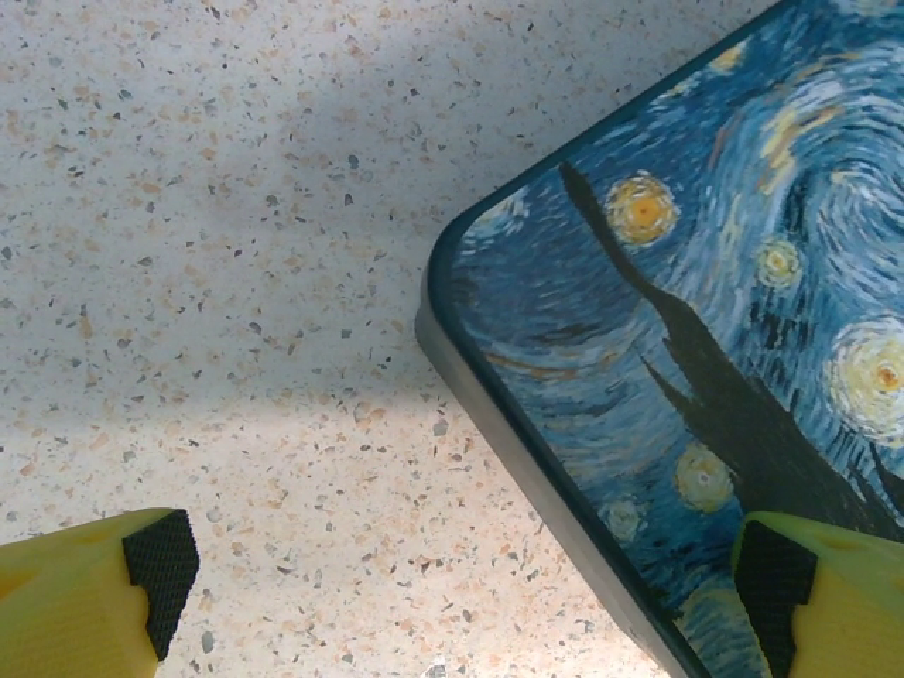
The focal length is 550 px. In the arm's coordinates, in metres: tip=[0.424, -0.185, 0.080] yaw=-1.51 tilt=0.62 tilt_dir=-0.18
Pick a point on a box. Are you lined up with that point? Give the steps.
Box: at (706, 325)
Where the gripper would land if it went straight down: (421, 484)
Gap right in the image ≈ 0.041 m
Gap up in the image ≈ 0.037 m
Image right, in the arm's axes = (cos(yaw), sin(yaw)) = (cos(-1.51), sin(-1.51)) = (0.061, -0.998)
Image up, in the arm's axes = (-sin(yaw), cos(yaw)) = (0.998, 0.061)
Move = gap right * image right + gap up * image up = 0.041 * (0.061, -0.998) + 0.037 * (0.998, 0.061) = (0.039, -0.039) m
Goal = tip + move = (0.424, -0.185) + (0.039, -0.039) = (0.463, -0.224) m
Length of the move = sqrt(0.039^2 + (-0.039)^2) = 0.055 m
Lined up (within 0.02 m)? 0.055 >= 0.02, so no
